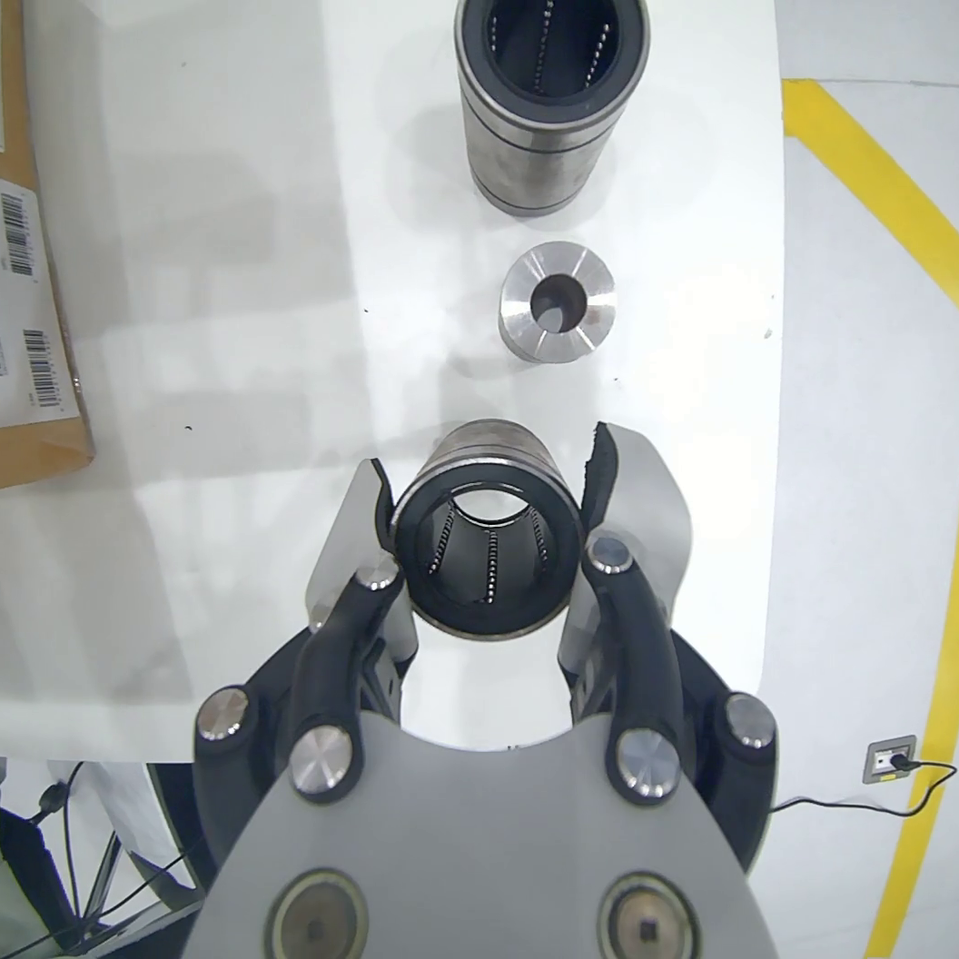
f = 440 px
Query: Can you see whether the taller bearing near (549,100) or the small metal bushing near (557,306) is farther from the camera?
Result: The small metal bushing
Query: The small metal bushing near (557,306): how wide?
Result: 0.037m
